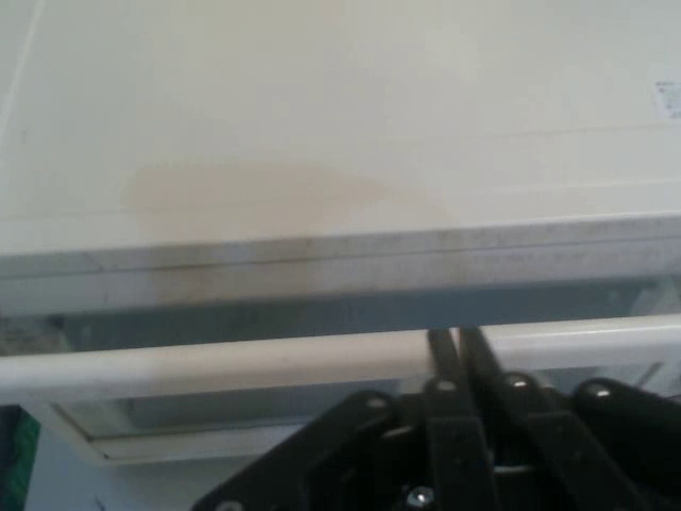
<question>What's the depth of the handle bar located at (213, 367) in this frame, in cm?</question>
<answer>27.7 centimeters or so.</answer>
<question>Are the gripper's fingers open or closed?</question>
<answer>The gripper's fingers are closed, or nearly so.</answer>
<question>I'd like the distance from the camera to the spot at (163, 461). Measure in cm.</question>
<answer>Roughly 50.8 centimeters from the viewpoint.</answer>
<question>How far apart are the spot at (343, 290) and the spot at (538, 300) in real space, point to point, in cm?</question>
<answer>11.4 centimeters or so.</answer>
<question>Let me know the depth of the spot at (1, 340). Measure in cm.</question>
<answer>Somewhere near 33.2 centimeters.</answer>
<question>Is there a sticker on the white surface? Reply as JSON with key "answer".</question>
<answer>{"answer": "yes"}</answer>
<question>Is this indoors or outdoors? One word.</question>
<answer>Indoors</answer>
